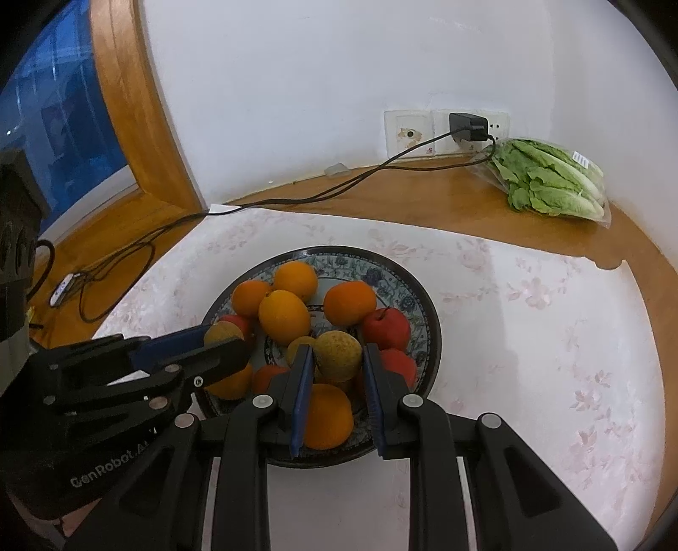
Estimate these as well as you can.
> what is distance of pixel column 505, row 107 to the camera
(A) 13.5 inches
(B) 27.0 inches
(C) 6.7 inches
A
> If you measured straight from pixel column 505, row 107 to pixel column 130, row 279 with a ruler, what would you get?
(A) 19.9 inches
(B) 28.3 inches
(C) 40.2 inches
B
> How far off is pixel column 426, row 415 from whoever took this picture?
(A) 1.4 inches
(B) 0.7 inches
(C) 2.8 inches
C
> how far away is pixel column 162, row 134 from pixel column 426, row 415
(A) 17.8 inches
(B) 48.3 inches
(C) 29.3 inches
A
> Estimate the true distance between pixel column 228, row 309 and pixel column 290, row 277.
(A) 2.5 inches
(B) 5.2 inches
A
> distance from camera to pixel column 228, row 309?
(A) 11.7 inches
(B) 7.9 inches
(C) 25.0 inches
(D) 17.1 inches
B
